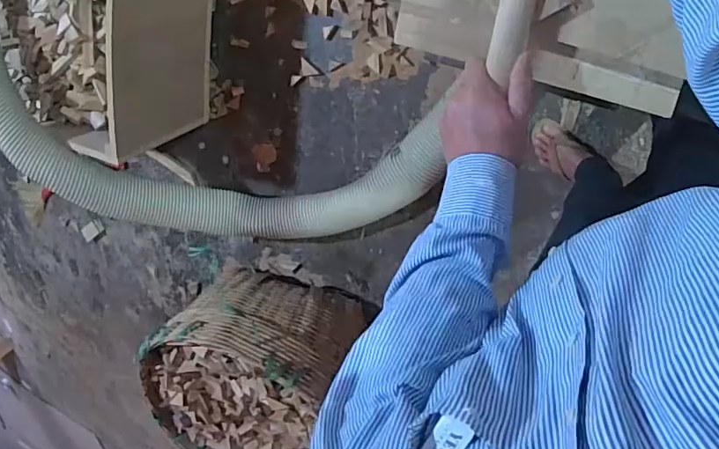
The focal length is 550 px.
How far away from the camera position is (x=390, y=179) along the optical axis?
1568 millimetres

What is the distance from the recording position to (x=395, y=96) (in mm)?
1513

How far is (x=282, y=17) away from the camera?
150.3 centimetres

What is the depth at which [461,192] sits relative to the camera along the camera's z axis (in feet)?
1.743

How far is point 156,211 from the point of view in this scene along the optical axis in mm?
2049

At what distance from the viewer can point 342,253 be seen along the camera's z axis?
1.813m

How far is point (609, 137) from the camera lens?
1332mm

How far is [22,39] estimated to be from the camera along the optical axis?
52.95 inches

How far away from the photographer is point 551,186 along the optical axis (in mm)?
1499
